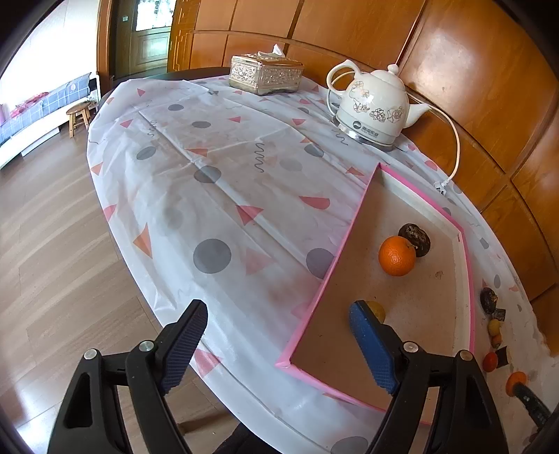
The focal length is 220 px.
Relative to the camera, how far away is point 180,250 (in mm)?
169

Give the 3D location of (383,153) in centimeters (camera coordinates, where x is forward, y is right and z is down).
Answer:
(36.4, 20.9, -17.9)

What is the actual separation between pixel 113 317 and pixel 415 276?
84.3cm

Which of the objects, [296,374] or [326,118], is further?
[326,118]

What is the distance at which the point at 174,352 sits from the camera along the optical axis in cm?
6.9

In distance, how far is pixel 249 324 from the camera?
5.81 inches

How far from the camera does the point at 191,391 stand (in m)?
0.55

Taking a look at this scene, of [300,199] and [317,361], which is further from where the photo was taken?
[300,199]

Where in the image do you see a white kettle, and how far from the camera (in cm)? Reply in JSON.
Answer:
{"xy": [376, 104], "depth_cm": 32.6}

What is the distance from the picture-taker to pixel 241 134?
29.6 cm

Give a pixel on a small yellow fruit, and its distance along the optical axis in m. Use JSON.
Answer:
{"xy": [378, 308], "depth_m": 0.150}

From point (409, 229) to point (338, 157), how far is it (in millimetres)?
166

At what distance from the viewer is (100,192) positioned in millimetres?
202

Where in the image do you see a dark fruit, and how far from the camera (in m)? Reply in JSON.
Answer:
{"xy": [417, 238], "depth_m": 0.212}

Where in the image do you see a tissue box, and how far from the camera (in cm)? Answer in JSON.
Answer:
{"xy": [267, 74], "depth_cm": 39.9}

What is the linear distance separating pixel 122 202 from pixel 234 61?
1.533ft

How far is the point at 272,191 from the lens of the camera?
0.23m

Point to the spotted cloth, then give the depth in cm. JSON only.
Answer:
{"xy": [217, 195], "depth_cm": 20.7}

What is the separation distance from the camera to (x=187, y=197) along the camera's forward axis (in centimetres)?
19.7

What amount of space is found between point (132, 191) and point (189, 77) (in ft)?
1.80

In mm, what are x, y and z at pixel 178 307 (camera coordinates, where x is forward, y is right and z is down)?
(160, -83, 54)

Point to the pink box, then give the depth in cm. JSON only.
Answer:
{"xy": [316, 304], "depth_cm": 13.2}

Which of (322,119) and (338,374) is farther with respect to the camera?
(322,119)
